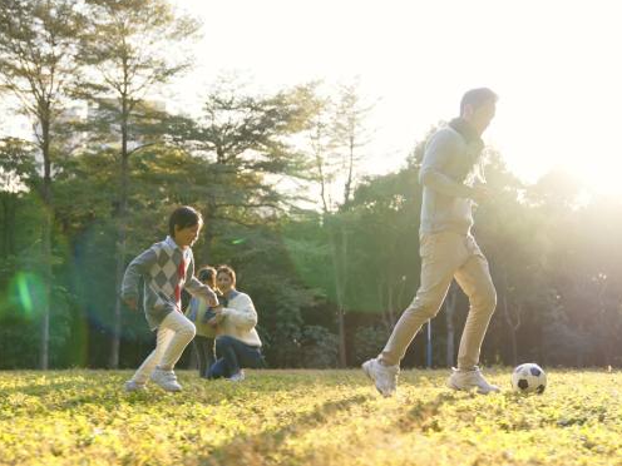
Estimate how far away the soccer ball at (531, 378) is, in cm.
793.0
